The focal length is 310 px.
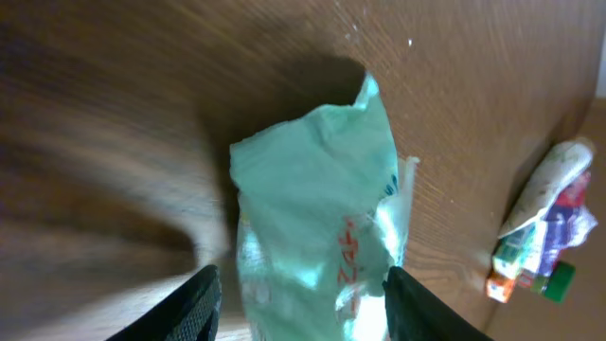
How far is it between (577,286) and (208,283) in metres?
0.79

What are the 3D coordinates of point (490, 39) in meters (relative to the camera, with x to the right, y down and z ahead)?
(0.125, -0.085, 0.200)

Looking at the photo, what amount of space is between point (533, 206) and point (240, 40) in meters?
0.43

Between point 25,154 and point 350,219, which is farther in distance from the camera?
point 350,219

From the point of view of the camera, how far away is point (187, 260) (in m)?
0.10

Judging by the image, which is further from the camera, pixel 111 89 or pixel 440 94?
pixel 440 94

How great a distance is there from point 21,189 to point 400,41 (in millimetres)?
138

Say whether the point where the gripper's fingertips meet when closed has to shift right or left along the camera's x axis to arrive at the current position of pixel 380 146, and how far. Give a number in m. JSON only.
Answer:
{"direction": "right", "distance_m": 0.026}

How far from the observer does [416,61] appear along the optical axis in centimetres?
14.7

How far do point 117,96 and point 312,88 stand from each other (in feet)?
0.20

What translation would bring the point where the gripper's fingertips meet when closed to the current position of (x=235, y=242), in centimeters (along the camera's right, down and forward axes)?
(-2.2, -1.0, 1.1)

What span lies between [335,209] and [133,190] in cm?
5.5

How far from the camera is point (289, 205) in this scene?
91mm

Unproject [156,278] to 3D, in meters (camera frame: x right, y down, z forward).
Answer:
(-0.042, 0.032, 0.090)

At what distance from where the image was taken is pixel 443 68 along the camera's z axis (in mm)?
168

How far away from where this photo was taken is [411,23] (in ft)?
0.45

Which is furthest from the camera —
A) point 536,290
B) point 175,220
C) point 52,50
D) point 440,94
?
point 536,290

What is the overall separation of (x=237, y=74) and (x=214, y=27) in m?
0.01

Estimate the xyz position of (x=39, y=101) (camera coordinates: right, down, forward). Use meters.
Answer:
(-0.052, -0.014, 0.061)

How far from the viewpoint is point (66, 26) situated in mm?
60

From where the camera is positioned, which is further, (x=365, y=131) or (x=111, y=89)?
(x=365, y=131)

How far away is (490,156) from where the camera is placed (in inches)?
10.84

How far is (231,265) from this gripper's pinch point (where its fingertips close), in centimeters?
2.7

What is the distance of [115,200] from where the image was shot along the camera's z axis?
76mm

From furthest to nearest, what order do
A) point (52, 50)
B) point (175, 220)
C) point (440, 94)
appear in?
point (440, 94) → point (175, 220) → point (52, 50)

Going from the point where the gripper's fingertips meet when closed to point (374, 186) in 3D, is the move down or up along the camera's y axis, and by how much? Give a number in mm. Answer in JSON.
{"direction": "up", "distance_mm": 30}

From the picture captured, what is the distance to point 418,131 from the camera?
0.559ft
